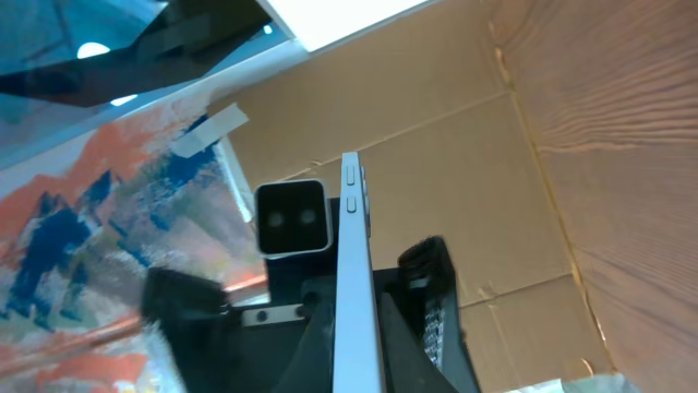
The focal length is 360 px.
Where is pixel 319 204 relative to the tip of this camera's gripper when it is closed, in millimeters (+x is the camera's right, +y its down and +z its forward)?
(-15, -29, 107)

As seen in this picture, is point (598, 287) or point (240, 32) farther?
point (240, 32)

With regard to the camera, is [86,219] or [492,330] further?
[86,219]

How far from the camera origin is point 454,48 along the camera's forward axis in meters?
0.678

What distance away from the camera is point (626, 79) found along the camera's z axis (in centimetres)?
37.1

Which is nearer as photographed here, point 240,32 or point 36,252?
point 240,32

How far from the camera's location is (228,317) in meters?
0.175

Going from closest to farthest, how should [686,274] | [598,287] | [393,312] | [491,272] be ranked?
[393,312] < [686,274] < [598,287] < [491,272]

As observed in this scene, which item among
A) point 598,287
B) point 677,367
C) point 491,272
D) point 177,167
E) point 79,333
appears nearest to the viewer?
point 677,367

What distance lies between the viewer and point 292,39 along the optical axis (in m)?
0.697

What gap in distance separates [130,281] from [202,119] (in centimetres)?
40.4

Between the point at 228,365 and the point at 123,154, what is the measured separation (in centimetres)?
77.9

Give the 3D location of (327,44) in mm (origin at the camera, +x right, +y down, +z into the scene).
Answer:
(-37, -306, 718)

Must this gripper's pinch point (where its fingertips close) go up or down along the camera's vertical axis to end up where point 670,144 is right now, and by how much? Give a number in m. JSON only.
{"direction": "up", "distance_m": 0.084}

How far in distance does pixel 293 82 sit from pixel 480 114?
1.246 feet

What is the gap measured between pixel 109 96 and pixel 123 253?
35.0 centimetres

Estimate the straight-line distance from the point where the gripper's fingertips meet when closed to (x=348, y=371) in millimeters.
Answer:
36

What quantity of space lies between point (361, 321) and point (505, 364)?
2.647 feet

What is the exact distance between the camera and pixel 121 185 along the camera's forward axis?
0.787 metres

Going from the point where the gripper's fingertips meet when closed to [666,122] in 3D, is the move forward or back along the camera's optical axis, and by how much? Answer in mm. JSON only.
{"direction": "forward", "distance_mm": 245}

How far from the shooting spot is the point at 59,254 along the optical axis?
813mm

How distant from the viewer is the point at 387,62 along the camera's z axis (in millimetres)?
703

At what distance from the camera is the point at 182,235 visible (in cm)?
78.5

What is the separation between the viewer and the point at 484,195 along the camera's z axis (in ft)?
2.308

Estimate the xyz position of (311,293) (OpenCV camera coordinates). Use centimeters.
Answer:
(-1.6, 4.6, 16.7)

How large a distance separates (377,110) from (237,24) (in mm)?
338

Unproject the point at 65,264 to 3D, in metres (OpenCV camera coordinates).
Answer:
(-0.650, 0.163, 0.814)
